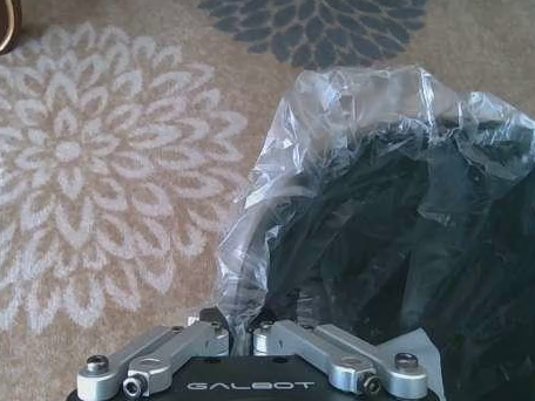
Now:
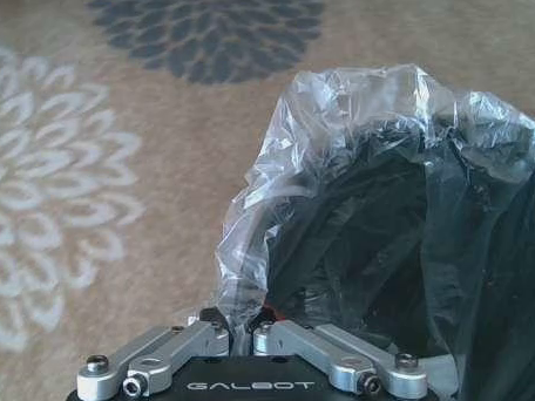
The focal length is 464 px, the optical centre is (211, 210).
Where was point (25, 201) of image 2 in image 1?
[137, 170]
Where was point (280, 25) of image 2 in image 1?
[383, 14]
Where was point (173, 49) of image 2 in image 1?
[276, 34]
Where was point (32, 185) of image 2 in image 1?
[143, 156]
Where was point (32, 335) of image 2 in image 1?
[146, 297]
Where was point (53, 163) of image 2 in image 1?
[163, 137]
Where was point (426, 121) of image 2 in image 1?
moved
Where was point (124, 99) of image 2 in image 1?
[231, 79]
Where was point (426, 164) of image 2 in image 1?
moved
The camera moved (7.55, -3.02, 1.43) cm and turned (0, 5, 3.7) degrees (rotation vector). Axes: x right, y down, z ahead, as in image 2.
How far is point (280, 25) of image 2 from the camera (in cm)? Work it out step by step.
Match in image 1: (383, 14)
Lens distortion: small
Without the rotation = (383, 14) rotated by (0, -5, -3.7) degrees = (326, 10)
Disparity in x = 326 - 280 = 46 px
Pixels from centre = 326 - 211 = 115 px
Depth = (focal length * move right - pixels from centre * move ahead) / disparity = (464 * 7.55 - 115 * 1.43) / 46 = (3503.2 - 164.45) / 46 = 3338.75 / 46 = 72.6 cm
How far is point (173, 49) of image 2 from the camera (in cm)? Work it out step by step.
Match in image 1: (276, 34)
Lens distortion: small
Without the rotation = (276, 34) rotated by (0, -5, -3.7) degrees = (224, 33)
Disparity in x = 224 - 173 = 51 px
Pixels from centre = 224 - 211 = 13 px
Depth = (focal length * move right - pixels from centre * move ahead) / disparity = (464 * 7.55 - 13 * 1.43) / 51 = (3503.2 - 18.59) / 51 = 3484.61 / 51 = 68.3 cm
